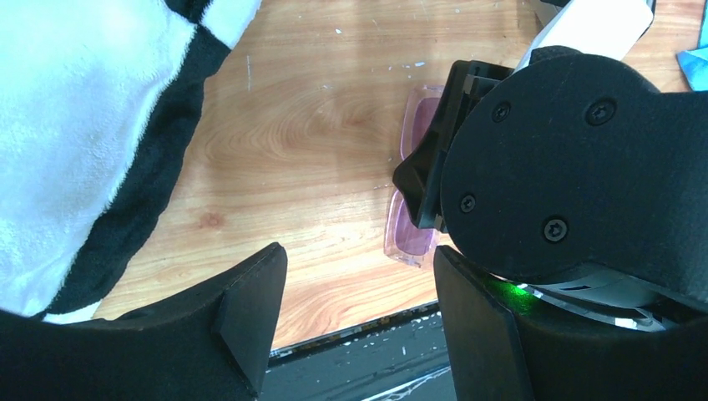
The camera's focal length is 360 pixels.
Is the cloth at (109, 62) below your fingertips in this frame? No.
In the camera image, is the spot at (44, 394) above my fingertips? No.
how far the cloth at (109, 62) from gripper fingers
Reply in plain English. Approximately 11.0 cm.
